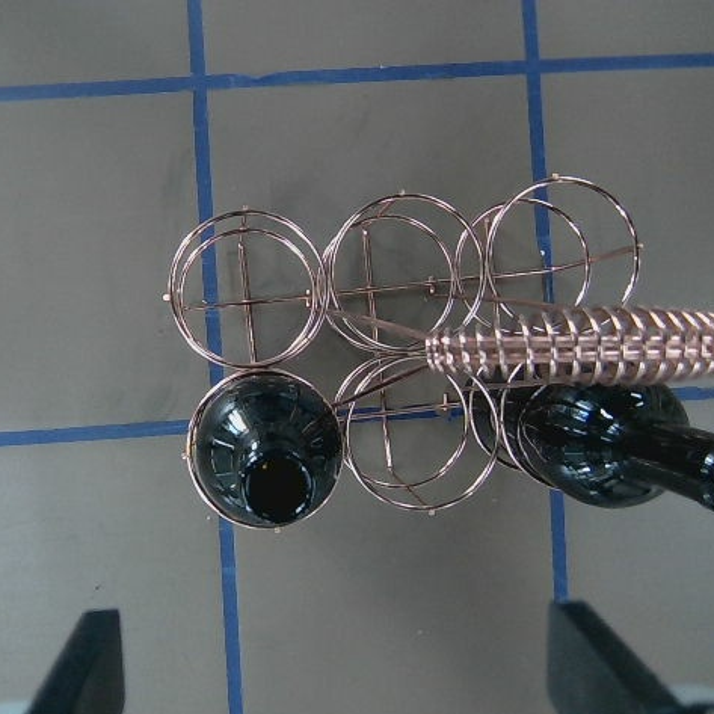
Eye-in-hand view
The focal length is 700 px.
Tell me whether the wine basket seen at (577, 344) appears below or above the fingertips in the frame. above
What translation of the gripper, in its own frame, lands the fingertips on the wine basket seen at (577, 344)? right 2.4 inches, up 2.4 inches, forward 0.6 inches
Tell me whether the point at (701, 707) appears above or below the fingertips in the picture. below
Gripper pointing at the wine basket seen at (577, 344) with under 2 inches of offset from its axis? no
